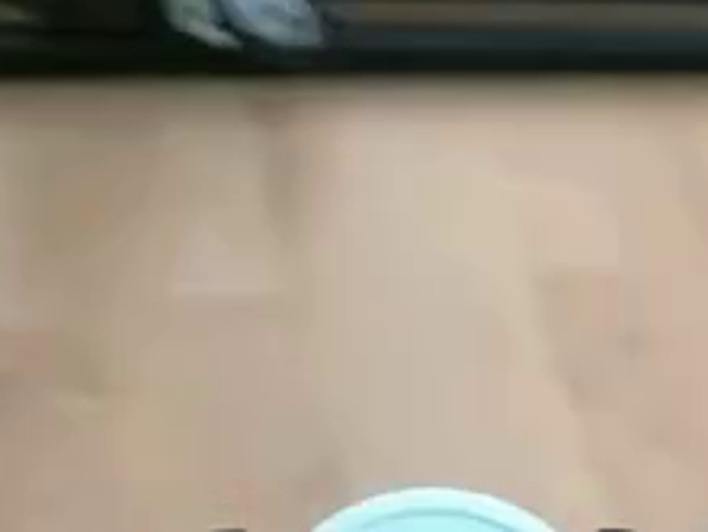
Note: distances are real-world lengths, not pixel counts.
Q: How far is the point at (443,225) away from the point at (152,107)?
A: About 131mm, straight-line.
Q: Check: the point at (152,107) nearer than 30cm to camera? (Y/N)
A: N
